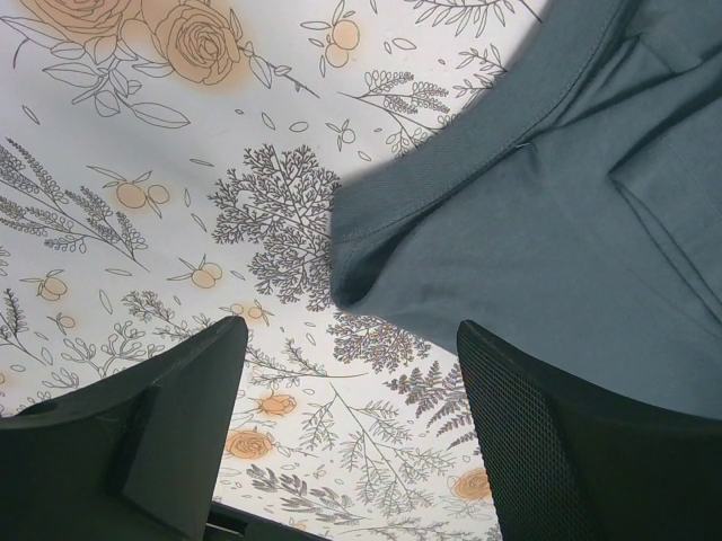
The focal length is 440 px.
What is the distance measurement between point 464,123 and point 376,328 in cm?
11.0

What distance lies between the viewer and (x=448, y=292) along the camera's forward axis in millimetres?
214

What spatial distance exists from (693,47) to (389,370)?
0.20 metres

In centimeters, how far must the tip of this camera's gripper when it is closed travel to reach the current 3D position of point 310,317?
7.8

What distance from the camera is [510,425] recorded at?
0.10 meters

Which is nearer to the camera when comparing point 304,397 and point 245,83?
point 245,83

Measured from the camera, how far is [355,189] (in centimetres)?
18.9

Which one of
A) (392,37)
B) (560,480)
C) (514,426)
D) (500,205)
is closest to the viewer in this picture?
(560,480)

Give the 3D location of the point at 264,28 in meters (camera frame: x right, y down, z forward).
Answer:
(-0.031, -0.087, 0.155)

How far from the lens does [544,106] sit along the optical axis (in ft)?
0.56

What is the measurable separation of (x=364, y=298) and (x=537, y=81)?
0.11 m

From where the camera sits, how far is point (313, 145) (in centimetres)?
17.9

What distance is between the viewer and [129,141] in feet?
0.56

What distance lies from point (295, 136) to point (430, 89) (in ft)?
0.18

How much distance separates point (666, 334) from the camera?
24.8 cm

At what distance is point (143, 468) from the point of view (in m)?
0.08

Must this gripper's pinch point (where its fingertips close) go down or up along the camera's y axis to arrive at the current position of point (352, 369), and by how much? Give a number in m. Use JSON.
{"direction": "down", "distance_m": 0.035}

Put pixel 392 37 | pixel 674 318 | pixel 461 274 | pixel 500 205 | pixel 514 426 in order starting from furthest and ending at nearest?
1. pixel 674 318
2. pixel 461 274
3. pixel 500 205
4. pixel 392 37
5. pixel 514 426

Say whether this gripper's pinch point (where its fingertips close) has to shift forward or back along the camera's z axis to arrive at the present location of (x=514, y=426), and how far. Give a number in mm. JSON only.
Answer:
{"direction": "back", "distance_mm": 54}

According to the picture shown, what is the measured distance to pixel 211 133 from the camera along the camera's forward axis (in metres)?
0.17

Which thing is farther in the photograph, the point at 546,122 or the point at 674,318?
the point at 674,318

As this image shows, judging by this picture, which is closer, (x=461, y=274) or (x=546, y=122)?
(x=546, y=122)

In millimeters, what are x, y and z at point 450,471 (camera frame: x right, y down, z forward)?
(70, 140, 313)

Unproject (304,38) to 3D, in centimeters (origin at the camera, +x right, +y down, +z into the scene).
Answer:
(-1.7, -8.5, 15.8)

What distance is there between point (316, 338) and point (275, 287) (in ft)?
0.12

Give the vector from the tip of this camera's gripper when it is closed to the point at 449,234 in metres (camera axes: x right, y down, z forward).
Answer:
(0.045, -0.036, 0.047)

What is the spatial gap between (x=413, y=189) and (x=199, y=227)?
0.307 ft
